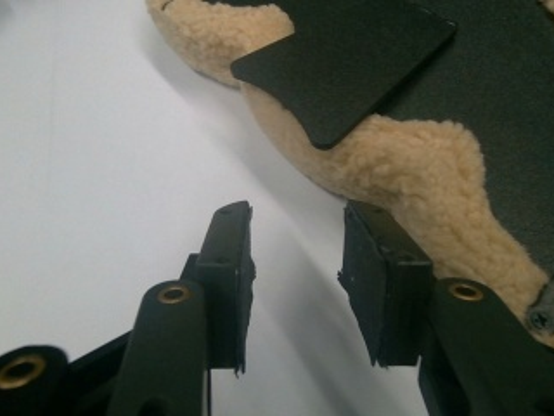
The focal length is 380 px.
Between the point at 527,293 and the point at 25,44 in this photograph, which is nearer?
the point at 527,293

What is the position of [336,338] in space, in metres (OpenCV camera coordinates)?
(0.018, 0.039, 0.113)

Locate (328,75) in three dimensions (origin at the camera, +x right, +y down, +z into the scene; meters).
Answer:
(0.017, -0.044, 0.124)

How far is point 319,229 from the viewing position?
5.11 inches

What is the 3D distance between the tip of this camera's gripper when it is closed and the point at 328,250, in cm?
1.9

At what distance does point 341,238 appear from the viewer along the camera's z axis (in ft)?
0.418

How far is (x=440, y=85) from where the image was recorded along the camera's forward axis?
0.122 m

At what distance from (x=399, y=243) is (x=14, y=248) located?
144mm

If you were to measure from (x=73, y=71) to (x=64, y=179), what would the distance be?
0.066 metres

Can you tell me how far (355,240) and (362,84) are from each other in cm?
5.7

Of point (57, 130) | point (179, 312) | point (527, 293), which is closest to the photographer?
point (179, 312)

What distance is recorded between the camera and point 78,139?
0.164 m

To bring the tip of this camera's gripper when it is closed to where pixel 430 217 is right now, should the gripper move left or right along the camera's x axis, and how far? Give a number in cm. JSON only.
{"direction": "right", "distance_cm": 3.5}

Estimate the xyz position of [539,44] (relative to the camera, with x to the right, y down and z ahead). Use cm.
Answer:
(8.6, -5.4, 12.5)

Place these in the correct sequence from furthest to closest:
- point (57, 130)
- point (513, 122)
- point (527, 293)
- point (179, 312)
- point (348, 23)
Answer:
point (57, 130) → point (348, 23) → point (513, 122) → point (527, 293) → point (179, 312)

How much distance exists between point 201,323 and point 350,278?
0.044m

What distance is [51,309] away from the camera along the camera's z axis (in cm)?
12.9

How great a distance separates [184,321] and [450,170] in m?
0.081

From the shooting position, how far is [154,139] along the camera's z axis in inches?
6.22

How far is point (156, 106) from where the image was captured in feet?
0.546

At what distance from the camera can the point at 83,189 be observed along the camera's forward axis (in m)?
0.151

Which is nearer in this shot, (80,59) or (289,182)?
(289,182)

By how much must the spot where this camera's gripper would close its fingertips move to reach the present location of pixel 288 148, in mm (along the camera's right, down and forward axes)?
(-2, -29, 19)

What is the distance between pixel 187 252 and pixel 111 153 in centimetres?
6.1

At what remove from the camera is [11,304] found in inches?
5.20

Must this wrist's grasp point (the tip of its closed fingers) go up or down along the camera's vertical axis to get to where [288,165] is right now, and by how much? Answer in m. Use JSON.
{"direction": "up", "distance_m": 0.025}

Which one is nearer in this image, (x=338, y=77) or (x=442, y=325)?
(x=442, y=325)
